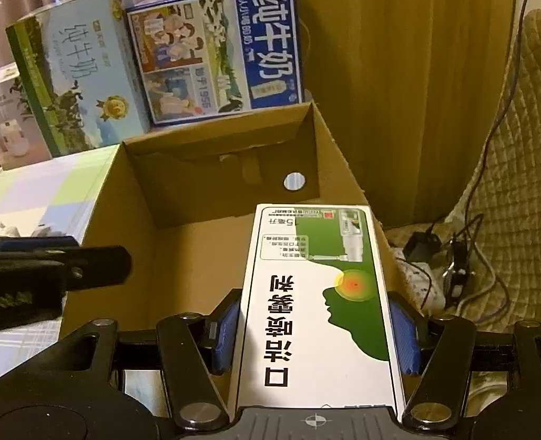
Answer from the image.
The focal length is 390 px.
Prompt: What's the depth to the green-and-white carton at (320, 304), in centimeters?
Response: 13 cm, roughly.

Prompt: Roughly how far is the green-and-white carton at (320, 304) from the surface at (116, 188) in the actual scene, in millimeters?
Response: About 296 mm.

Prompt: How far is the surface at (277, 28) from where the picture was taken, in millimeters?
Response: Approximately 565 mm.

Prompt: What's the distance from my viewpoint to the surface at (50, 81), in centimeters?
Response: Roughly 57 cm from the viewpoint.

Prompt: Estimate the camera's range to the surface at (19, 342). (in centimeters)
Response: The surface at (19, 342) sits about 37 cm away.

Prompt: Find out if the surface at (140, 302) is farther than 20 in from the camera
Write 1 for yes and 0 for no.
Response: 0

